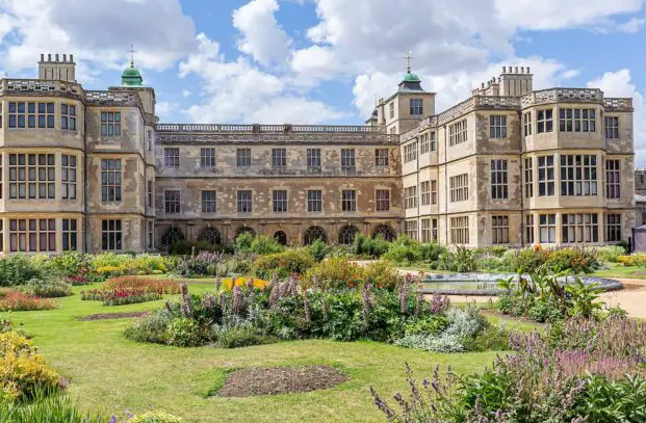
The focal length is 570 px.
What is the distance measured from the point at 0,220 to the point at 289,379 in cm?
2331

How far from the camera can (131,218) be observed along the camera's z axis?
1122 inches

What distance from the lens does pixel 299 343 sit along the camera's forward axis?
9.86m

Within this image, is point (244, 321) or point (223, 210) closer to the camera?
point (244, 321)

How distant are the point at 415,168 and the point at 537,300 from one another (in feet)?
88.9

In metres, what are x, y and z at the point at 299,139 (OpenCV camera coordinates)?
(-1.72, -5.02, 40.13)

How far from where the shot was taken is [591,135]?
30.7 m

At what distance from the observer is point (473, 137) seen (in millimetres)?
31853

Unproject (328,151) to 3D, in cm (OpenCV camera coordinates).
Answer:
(31, -423, 4044)

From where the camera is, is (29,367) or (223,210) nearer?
(29,367)

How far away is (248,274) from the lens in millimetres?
20143

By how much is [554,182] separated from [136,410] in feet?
93.8

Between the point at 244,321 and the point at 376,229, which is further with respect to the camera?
the point at 376,229

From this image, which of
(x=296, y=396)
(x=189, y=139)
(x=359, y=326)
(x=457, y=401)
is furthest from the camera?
(x=189, y=139)

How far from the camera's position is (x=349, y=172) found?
133 ft

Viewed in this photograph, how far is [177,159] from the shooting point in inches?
1512

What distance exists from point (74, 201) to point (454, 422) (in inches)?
990

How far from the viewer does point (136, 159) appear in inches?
1130

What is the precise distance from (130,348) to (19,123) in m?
20.4

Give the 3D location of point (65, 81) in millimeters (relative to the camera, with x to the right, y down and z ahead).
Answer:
(-12272, -6196, 26319)

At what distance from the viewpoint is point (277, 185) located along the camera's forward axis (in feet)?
130

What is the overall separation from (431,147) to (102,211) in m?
20.3

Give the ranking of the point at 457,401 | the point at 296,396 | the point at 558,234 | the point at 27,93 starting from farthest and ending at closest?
the point at 558,234
the point at 27,93
the point at 296,396
the point at 457,401
